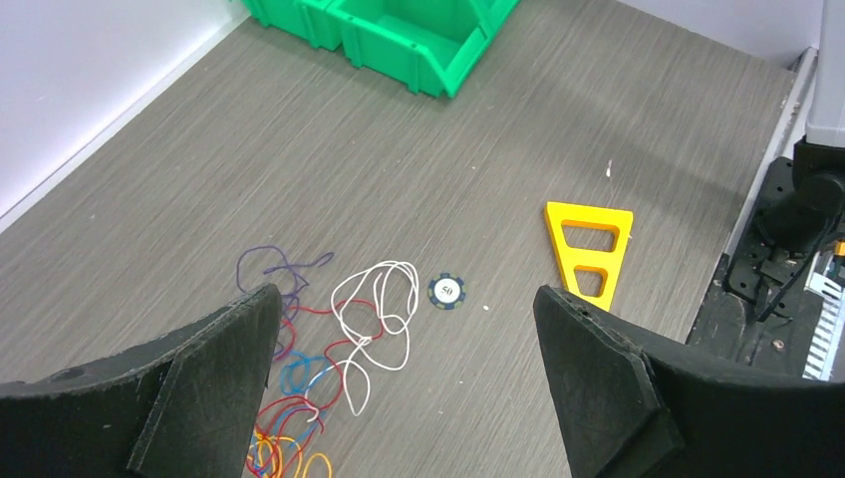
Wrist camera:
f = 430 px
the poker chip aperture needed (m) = 0.040
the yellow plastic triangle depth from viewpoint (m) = 0.482
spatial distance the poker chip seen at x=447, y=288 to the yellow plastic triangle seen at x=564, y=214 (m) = 0.156
